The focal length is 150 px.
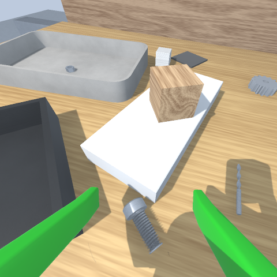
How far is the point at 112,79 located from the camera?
26.9 centimetres

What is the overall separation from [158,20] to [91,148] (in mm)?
473

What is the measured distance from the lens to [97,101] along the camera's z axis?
0.766 ft

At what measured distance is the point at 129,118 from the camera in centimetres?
16.7

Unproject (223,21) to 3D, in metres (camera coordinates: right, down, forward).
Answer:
(0.229, -0.316, 0.373)

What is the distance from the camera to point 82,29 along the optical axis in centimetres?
46.2

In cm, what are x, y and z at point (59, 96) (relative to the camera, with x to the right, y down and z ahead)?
(-12.0, -6.5, 24.4)

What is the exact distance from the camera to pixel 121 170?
0.127m

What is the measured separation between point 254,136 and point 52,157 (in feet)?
0.746

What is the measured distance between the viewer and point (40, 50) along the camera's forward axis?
35.0 cm

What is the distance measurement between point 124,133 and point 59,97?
0.501 feet

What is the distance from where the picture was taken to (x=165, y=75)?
14.2 cm

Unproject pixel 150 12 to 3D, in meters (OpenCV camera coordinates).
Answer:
(0.036, -0.366, 0.427)

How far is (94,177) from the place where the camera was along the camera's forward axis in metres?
0.154

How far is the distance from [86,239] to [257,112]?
26.7 cm

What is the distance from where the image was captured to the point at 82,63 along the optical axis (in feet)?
1.020
